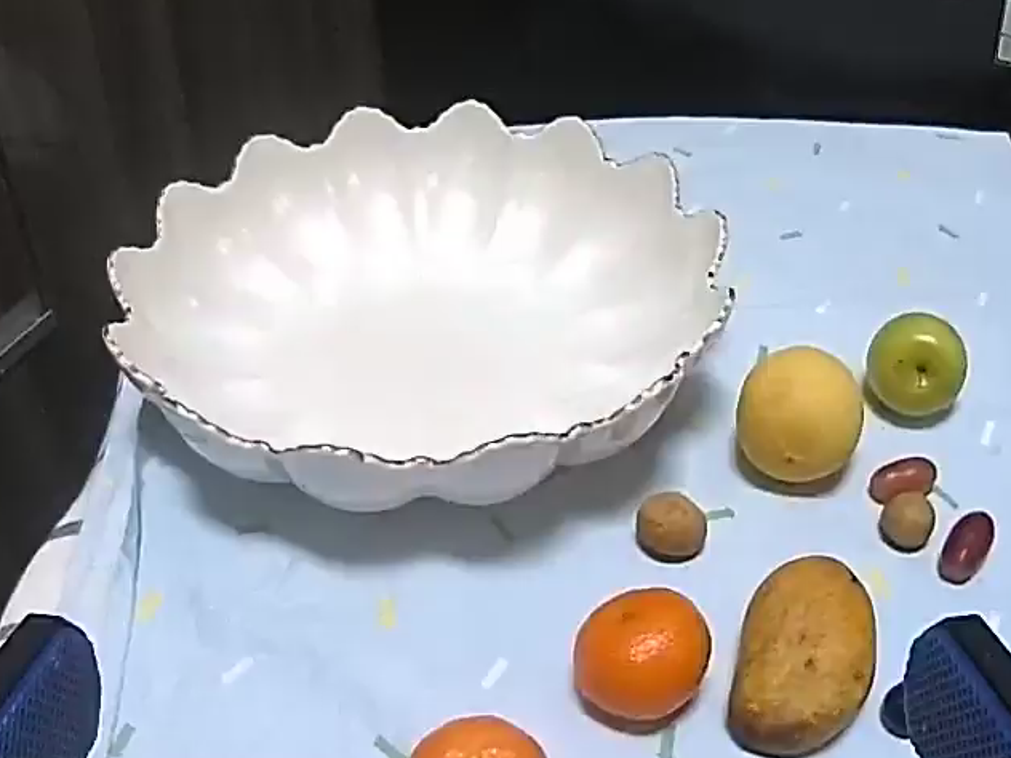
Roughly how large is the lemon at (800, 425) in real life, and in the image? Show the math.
Physical size ≈ 5.6 cm
Edge pixels: (800, 347), (800, 483)
Apparent size = 483 − 347 = 136 px
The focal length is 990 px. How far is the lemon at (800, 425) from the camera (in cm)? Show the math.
Distance = focal length × physical size / apparent size = 990 × 5.6 / 136 = 40.8 cm
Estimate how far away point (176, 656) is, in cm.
34.1
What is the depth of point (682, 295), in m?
0.450
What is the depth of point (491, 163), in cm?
54.4
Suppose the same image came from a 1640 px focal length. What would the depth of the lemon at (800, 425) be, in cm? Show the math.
Distance = focal length × physical size / apparent size = 1640 × 5.6 / 136 = 67.5 cm
